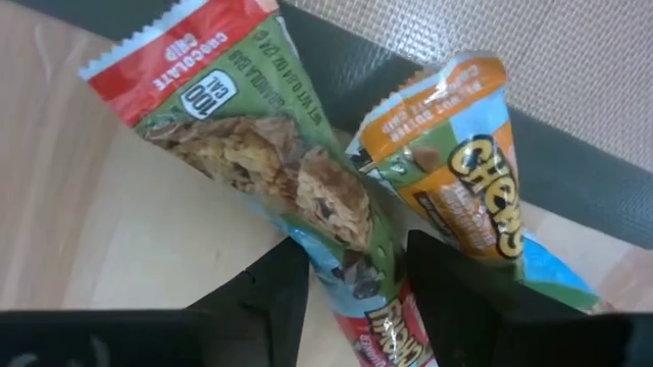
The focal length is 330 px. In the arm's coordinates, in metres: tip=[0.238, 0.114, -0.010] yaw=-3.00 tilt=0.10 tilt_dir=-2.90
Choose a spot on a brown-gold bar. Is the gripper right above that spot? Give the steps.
Brown-gold bar: pixel (460, 174)
Where the gripper would land: (358, 241)
Error right in the picture: about 0.017 m
Error up in the picture: about 0.032 m
Picture right, in the arm's axes = (cos(yaw), sin(yaw)) = (cos(-3.00), sin(-3.00)) = (-0.990, -0.141)
Picture up, in the arm's axes = (-sin(yaw), cos(yaw)) = (0.141, -0.990)
Move = error right * picture right + error up * picture up = 0.017 * (-0.990, -0.141) + 0.032 * (0.141, -0.990) = (-0.012, -0.034) m
Goal = tip + move = (0.238, 0.114) + (-0.012, -0.034) = (0.226, 0.080) m
Length of the move = sqrt((-0.012)^2 + (-0.034)^2) = 0.036 m
Lined up (within 0.02 m)? 0.036 >= 0.02, so no
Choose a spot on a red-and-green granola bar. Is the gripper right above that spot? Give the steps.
Red-and-green granola bar: pixel (235, 133)
Where the gripper would land: (358, 241)
Error right in the picture: about -0.033 m
Error up in the picture: about 0.040 m
Picture right, in the arm's axes = (cos(yaw), sin(yaw)) = (cos(-3.00), sin(-3.00)) = (-0.990, -0.141)
Picture up, in the arm's axes = (-sin(yaw), cos(yaw)) = (0.141, -0.990)
Move = error right * picture right + error up * picture up = -0.033 * (-0.990, -0.141) + 0.040 * (0.141, -0.990) = (0.038, -0.035) m
Goal = tip + move = (0.238, 0.114) + (0.038, -0.035) = (0.276, 0.079) m
Length of the move = sqrt(0.038^2 + (-0.035)^2) = 0.052 m
Lined up (within 0.02 m)? 0.052 >= 0.02, so no
